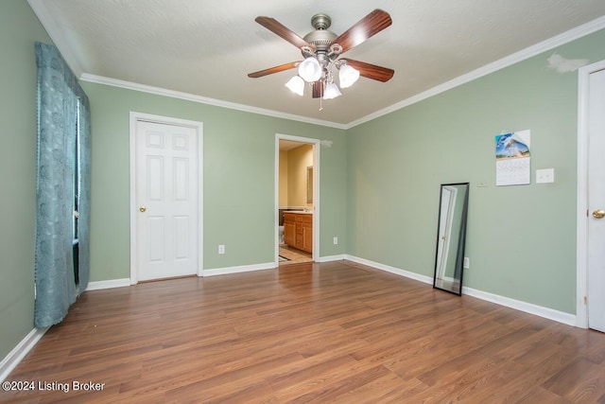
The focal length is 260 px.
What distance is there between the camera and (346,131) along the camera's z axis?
16.2 ft

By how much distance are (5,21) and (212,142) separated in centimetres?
229

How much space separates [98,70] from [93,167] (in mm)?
1098

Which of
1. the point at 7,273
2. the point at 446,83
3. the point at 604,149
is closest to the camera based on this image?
the point at 7,273

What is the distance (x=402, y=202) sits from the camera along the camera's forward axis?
3824 mm

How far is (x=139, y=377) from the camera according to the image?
5.13ft

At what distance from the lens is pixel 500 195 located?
8.93 feet

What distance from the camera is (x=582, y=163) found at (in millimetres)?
2188

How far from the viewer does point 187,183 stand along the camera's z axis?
372cm

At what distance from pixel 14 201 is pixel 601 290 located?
4275mm

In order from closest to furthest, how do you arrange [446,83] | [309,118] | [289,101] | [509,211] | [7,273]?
[7,273]
[509,211]
[446,83]
[289,101]
[309,118]

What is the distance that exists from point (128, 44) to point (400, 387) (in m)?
3.45

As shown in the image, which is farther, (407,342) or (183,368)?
(407,342)

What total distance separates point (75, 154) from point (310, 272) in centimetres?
314

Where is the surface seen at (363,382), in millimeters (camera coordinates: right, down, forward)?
(353, 1046, 1533)

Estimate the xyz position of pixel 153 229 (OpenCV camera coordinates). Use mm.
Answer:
(-1988, 366, 3535)

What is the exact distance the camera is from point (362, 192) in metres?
4.56

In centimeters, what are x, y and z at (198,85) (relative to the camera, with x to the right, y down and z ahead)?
(-130, -145, 331)

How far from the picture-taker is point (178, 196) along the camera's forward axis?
12.0 ft

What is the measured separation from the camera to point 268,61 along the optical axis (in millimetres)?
2717

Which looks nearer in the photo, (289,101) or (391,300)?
(391,300)

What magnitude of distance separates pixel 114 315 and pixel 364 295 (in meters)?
2.48
